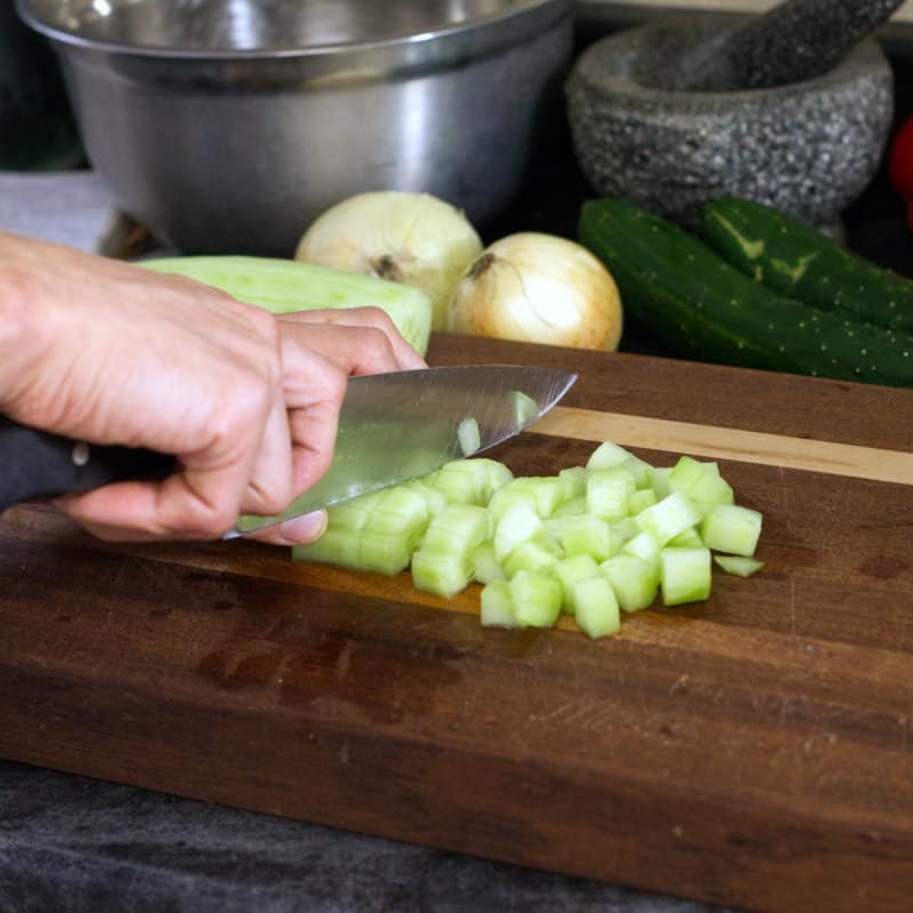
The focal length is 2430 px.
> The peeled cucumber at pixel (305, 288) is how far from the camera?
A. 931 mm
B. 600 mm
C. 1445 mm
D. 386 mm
A
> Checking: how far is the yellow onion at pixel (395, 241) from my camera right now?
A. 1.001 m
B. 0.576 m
A
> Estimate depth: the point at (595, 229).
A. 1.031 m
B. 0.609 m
A
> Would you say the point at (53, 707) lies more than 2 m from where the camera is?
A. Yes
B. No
B
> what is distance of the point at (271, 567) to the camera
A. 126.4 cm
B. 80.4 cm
B
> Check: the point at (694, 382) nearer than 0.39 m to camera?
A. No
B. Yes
A
